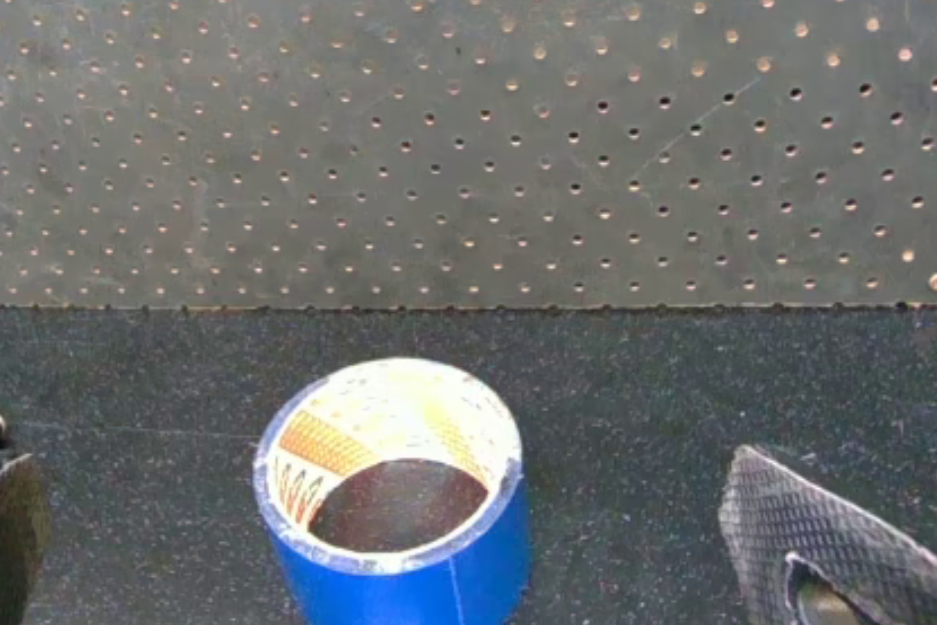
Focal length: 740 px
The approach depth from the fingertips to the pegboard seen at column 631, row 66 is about 23.6 centimetres.
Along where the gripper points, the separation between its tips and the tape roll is 14.9 centimetres.
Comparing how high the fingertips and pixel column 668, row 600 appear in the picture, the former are higher.
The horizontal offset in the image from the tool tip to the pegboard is 9.9 centimetres to the right.
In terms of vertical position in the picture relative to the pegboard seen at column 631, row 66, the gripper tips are further down.
